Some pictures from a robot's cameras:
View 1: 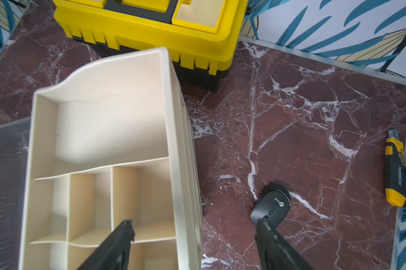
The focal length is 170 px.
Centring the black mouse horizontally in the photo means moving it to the left.
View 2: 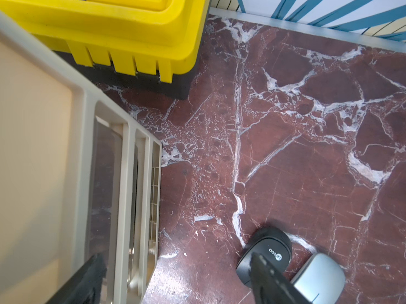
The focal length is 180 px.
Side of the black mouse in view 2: right.
